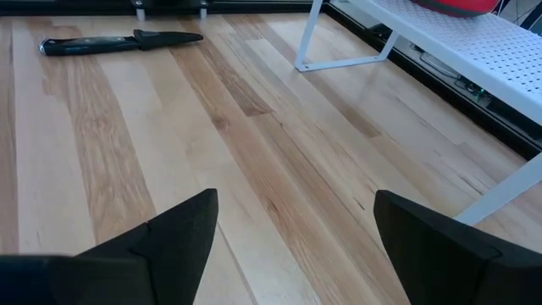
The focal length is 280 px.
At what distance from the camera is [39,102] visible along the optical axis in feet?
0.928

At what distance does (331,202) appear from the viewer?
0.274m

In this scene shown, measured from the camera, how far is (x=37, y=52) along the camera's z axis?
337 millimetres

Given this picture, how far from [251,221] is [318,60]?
344 mm

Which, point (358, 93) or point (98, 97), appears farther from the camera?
point (358, 93)

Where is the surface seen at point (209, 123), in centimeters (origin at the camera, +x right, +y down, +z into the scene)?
(-7.0, -3.6, 31.5)

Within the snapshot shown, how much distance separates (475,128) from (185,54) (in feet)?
1.525

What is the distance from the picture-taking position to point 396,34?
0.506m

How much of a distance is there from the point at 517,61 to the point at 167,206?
0.351m

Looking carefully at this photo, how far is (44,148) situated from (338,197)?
11.03 inches

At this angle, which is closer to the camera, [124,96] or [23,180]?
[23,180]

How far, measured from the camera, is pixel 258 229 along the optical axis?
0.237m

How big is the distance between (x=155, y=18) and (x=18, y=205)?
1.205ft

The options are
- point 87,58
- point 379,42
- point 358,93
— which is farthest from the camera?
point 379,42

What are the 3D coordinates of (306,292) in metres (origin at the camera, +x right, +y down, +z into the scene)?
(0.028, 0.106, 0.209)

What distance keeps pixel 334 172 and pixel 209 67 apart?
0.233 m

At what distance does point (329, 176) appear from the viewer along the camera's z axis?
0.297m

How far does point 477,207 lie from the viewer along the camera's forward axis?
0.261m

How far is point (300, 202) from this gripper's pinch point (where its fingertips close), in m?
0.159

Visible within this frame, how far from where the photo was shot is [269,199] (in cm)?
26.1

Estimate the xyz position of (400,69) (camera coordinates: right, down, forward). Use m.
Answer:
(0.252, -0.165, 0.530)

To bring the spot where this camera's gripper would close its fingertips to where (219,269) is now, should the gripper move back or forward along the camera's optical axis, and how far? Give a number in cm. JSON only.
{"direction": "forward", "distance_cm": 9.8}

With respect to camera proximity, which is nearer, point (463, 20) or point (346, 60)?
point (463, 20)

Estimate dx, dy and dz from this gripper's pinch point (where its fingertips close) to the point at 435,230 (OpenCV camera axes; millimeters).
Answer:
(33, 2, -37)

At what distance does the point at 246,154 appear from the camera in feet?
0.962

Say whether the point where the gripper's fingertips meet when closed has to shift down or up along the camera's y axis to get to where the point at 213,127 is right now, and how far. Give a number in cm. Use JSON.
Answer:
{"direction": "up", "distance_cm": 4.9}

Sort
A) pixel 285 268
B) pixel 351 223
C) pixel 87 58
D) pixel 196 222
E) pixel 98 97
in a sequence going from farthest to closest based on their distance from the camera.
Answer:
pixel 87 58 > pixel 98 97 > pixel 351 223 > pixel 285 268 > pixel 196 222
